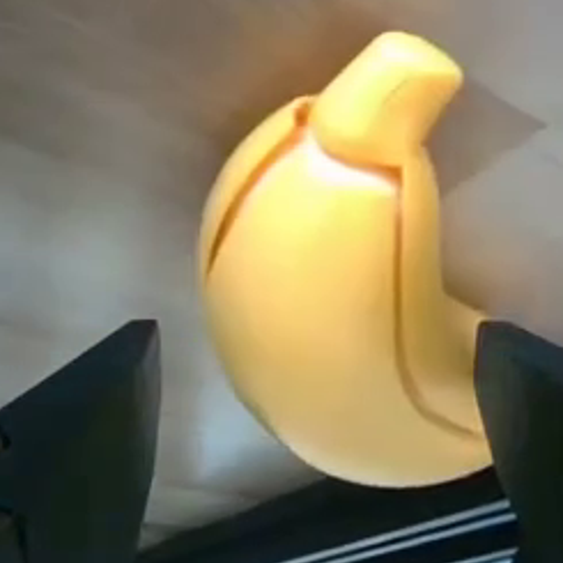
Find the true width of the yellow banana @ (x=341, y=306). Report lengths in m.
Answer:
0.033 meters
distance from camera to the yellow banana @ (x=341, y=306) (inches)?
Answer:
3.9 inches
